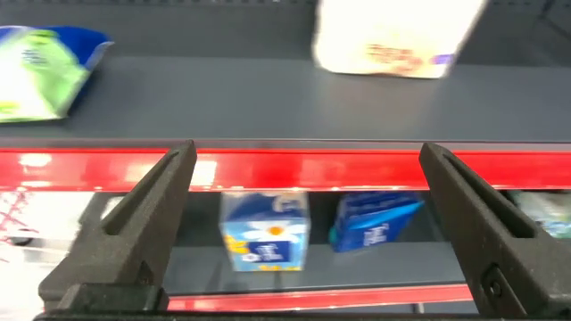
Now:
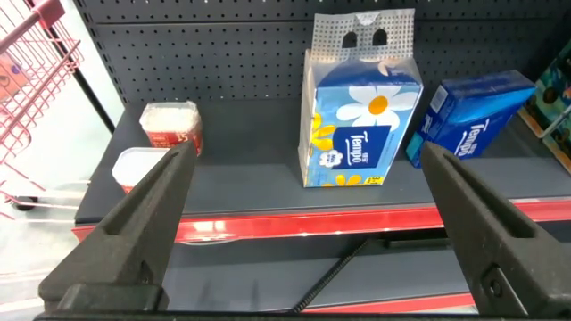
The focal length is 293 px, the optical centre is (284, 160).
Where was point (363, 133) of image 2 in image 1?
[271, 244]
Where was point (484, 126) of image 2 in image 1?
[385, 226]
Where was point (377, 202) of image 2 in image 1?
[293, 287]
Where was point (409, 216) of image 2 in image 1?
[320, 298]
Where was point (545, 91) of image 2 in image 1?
hidden
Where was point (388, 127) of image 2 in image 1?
[289, 241]
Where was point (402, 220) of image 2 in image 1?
[315, 301]
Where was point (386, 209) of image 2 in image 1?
[300, 293]
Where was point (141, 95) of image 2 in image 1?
hidden
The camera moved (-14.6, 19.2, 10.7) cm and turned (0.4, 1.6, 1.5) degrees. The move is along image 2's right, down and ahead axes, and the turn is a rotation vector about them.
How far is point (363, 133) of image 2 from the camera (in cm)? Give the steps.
In image 1: (271, 244)
Lens distortion: small
Corrected for the turn = (271, 244) rotated by (-0.4, -1.6, -1.5) degrees = (265, 247)
Shift in y = 247 - 133 = 114 px
Pixels from centre = 247 - 160 = 87 px
Depth = (focal length * move down - pixels from centre * move ahead) / shift = (293 * 19.2 - 87 * 10.7) / 114 = (5625.6 - 930.9) / 114 = 4694.7 / 114 = 41.2 cm
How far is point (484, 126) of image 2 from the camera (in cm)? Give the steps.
In image 1: (385, 226)
Lens distortion: small
Corrected for the turn = (385, 226) rotated by (-0.4, -1.6, -1.5) degrees = (378, 225)
Shift in x = 378 - 484 = -106 px
Pixels from centre = 378 - 284 = 94 px
Depth = (focal length * move right - pixels from centre * move ahead) / shift = (293 * (-14.6) - 94 * 10.7) / (-106) = (-4277.8 - 1005.8) / (-106) = -5283.6 / (-106) = 49.8 cm
